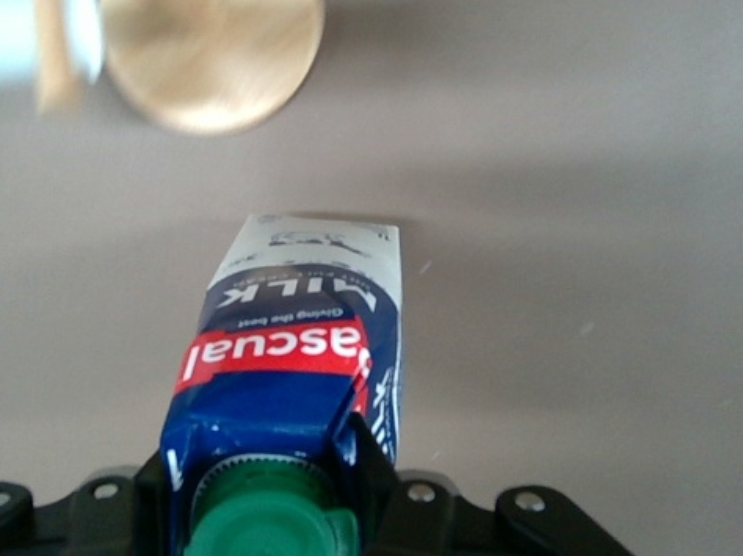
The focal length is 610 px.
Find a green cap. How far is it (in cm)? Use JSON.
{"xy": [271, 542], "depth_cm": 12.2}
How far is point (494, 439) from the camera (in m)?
0.376
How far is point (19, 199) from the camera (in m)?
0.371
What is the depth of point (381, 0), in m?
0.341
